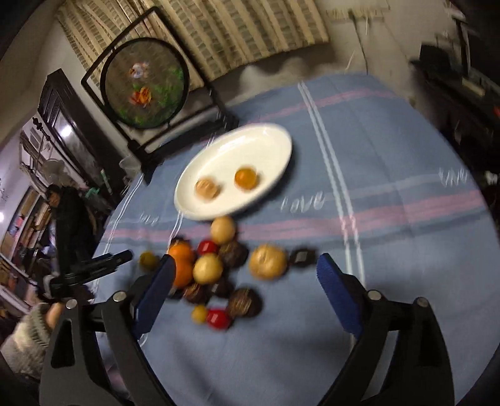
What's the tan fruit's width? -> 4.6 centimetres.
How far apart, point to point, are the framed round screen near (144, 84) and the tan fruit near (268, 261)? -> 54.7 centimetres.
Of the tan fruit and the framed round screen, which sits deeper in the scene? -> The framed round screen.
